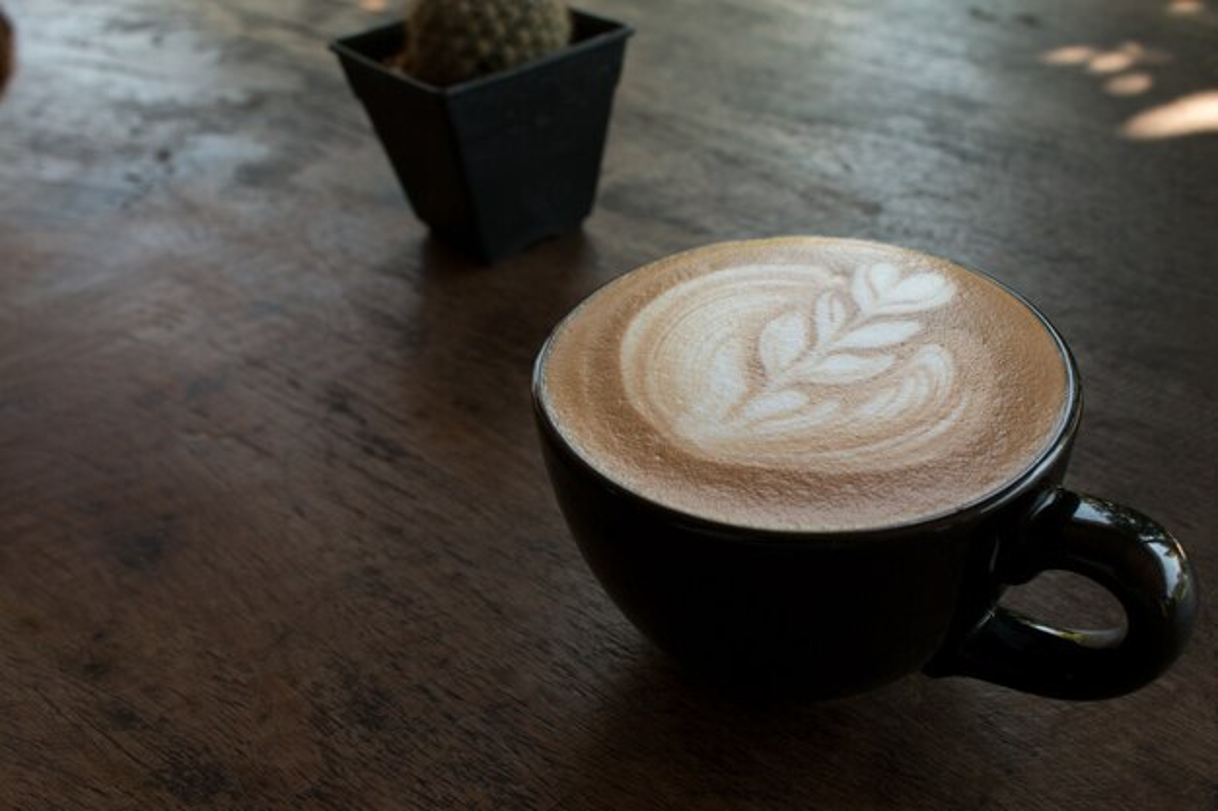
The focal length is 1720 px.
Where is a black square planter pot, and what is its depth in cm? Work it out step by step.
Pixel: (495, 137)
Endpoints: (378, 133), (604, 141)
Apparent span = sqrt((604 - 378)^2 + (141 - 133)^2) = 226 px
Actual span: about 6.8 cm
Distance = focal length * actual span / apparent span = 1720 * 6.8 / 226 = 51.8 cm
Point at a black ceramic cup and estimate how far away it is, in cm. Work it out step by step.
Pixel: (884, 586)
Endpoints: (586, 557), (1193, 603)
Apparent span = sqrt((1193 - 586)^2 + (603 - 557)^2) = 609 px
Actual span: about 10.8 cm
Distance = focal length * actual span / apparent span = 1720 * 10.8 / 609 = 30.5 cm
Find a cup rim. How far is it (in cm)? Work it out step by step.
Pixel: (833, 535)
Endpoints: (541, 430), (1071, 438)
Apparent span = sqrt((1071 - 541)^2 + (438 - 430)^2) = 530 px
Actual span: about 9.2 cm
Distance = focal length * actual span / apparent span = 1720 * 9.2 / 530 = 29.9 cm
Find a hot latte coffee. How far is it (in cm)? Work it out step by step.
Pixel: (806, 386)
Endpoints: (541, 378), (1067, 389)
Apparent span = sqrt((1067 - 541)^2 + (389 - 378)^2) = 526 px
Actual span: about 10.1 cm
Distance = focal length * actual span / apparent span = 1720 * 10.1 / 526 = 33.0 cm
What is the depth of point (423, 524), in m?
0.397
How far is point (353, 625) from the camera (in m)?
0.369
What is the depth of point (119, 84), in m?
0.690
